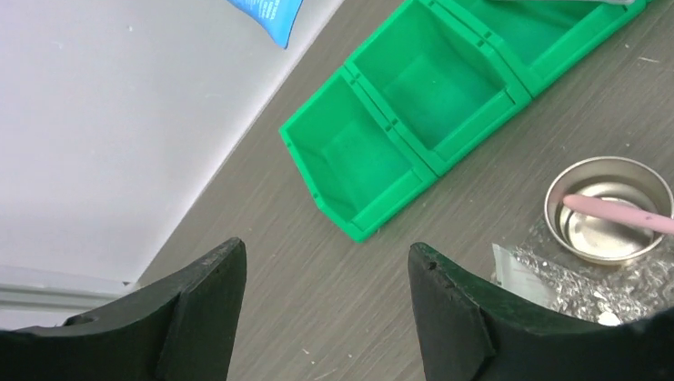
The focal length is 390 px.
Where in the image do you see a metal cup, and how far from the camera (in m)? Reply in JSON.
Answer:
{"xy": [598, 236], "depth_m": 0.341}

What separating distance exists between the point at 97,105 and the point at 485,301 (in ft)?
2.058

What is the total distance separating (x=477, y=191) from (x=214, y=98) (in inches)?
17.75

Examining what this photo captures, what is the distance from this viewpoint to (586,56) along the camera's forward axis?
0.402 m

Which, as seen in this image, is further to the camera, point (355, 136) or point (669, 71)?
point (355, 136)

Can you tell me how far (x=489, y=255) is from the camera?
400mm

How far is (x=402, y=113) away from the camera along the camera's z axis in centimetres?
50.8

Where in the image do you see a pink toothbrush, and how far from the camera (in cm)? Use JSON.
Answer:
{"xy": [639, 217], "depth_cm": 26.5}

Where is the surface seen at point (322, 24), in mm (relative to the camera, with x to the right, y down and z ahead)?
(-24, -279, 664)

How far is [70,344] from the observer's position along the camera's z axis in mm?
48

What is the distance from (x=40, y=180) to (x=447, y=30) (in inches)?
23.81

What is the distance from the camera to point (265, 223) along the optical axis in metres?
0.602

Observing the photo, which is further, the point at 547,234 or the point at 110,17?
the point at 110,17

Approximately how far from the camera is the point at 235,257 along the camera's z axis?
0.128 m

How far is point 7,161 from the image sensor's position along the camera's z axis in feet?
1.775

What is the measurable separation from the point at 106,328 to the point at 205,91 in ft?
2.070

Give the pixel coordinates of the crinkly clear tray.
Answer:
(621, 289)

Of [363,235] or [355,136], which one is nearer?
[363,235]

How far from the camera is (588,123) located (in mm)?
383

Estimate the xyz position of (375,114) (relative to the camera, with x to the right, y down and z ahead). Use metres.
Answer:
(0.042, -0.085, 0.439)
